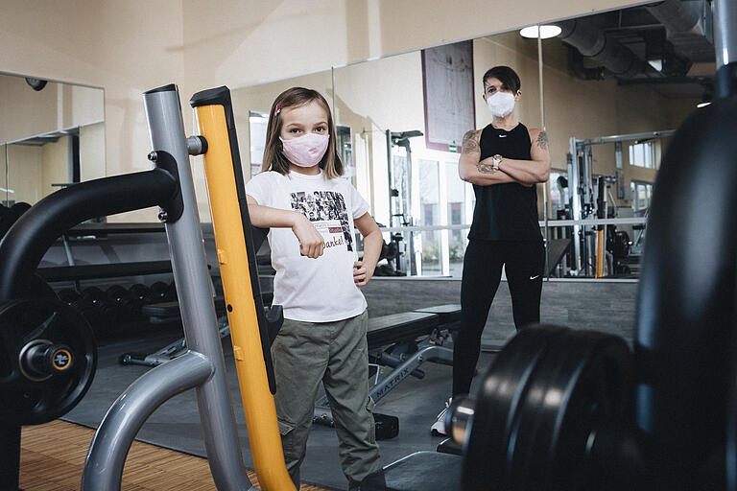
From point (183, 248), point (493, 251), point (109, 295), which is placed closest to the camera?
point (183, 248)

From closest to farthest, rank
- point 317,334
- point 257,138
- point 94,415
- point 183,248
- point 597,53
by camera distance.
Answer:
point 183,248
point 317,334
point 94,415
point 597,53
point 257,138

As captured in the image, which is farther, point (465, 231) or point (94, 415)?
point (465, 231)

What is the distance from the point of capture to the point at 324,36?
4.77 metres

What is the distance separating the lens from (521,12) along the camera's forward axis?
387cm

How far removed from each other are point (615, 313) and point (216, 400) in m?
3.16

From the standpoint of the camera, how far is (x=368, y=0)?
4.55 m

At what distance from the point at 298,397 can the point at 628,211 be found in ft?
10.0

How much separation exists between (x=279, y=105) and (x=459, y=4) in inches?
120

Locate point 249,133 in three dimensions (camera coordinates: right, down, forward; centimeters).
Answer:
(-99, -93, 518)

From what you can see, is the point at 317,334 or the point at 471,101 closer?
the point at 317,334

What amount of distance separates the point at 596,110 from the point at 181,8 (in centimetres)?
381

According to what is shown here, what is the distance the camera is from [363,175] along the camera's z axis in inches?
183

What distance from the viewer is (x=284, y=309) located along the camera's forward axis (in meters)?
1.41

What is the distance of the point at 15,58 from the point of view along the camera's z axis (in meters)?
4.62

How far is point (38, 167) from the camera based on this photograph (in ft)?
15.3

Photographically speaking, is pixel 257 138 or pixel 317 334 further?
pixel 257 138

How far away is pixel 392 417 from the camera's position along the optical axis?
7.16ft

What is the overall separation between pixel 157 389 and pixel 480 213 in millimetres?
1424

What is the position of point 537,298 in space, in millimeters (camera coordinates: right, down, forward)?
(554, 174, 2037)

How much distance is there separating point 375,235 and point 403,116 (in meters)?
3.04

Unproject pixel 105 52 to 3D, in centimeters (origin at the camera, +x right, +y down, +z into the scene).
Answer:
(-217, -160, 514)

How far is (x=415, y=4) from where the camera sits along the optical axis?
434cm
